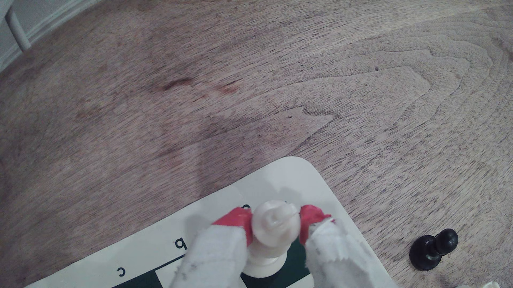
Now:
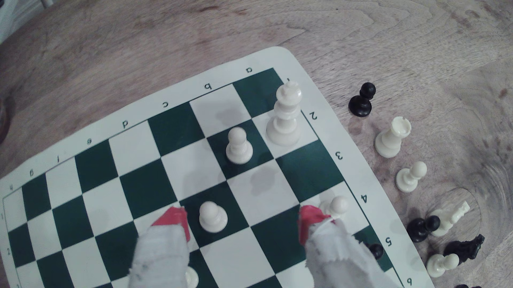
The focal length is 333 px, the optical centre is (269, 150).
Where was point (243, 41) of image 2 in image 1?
[232, 149]
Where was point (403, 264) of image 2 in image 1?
out of view
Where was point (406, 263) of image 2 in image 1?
out of view
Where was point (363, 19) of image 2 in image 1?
[416, 83]
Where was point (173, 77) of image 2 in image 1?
[128, 221]
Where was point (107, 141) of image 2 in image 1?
out of view
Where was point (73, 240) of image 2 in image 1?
out of view
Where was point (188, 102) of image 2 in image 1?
[155, 270]
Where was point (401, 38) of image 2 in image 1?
[468, 108]
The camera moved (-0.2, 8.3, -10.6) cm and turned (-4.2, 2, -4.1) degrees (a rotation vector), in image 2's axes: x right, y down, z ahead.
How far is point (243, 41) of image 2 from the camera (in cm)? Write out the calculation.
In image 1: (232, 149)
Lens distortion: too large to triangulate
Estimated depth: about 28.2 cm
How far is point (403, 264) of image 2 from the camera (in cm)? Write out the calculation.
In image 1: out of view, so can't triangulate
Estimated depth: about 20.3 cm
